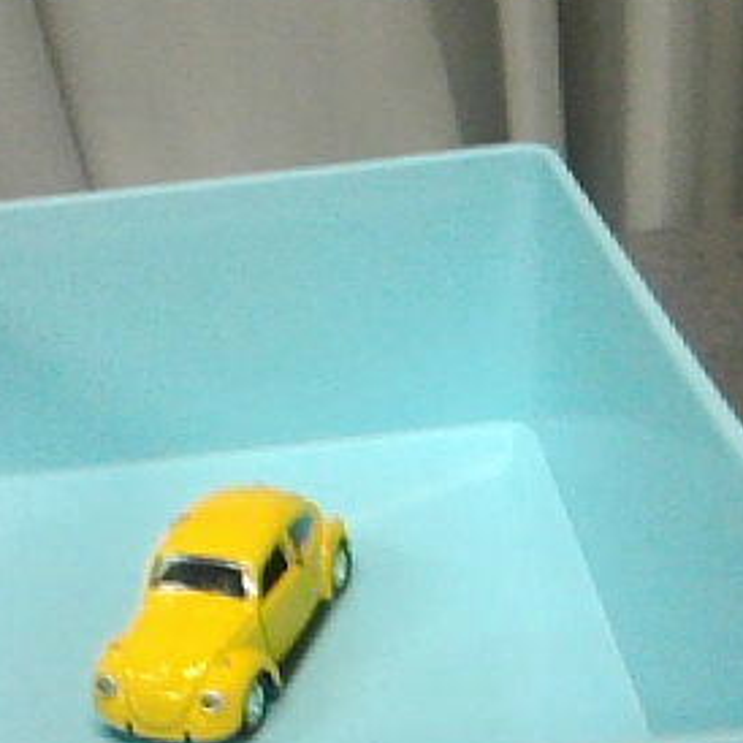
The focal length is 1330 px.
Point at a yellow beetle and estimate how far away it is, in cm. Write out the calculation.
Location: (239, 578)
Endpoints: (149, 576), (286, 659)
Size in pixels = sqrt((286 - 149)^2 + (659 - 576)^2) = 160 px
Actual size ≈ 4.5 cm
Depth = focal length * actual size / size in pixels = 1330 * 4.5 / 160 = 37.4 cm
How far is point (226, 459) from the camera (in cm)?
50.1
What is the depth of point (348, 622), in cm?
40.2
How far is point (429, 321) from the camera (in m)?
0.48
